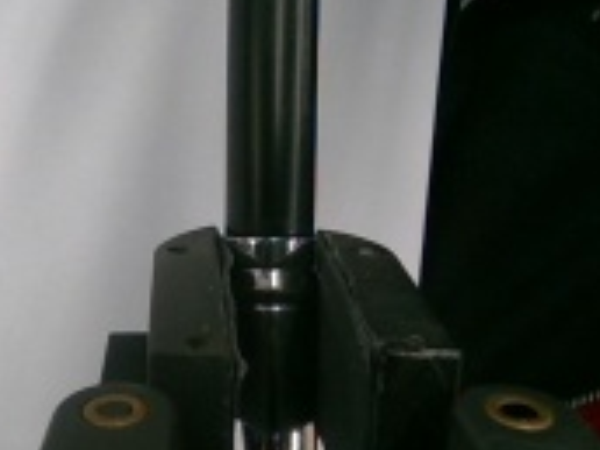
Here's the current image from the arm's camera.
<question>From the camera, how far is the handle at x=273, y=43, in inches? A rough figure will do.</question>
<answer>It's 3 inches away.</answer>
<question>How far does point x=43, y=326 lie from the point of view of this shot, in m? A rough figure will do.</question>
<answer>It's roughly 0.17 metres from the lens.</answer>
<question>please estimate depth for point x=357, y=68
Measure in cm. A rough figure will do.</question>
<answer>26 centimetres from the camera.</answer>
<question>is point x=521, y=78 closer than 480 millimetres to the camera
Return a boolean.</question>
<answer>true</answer>
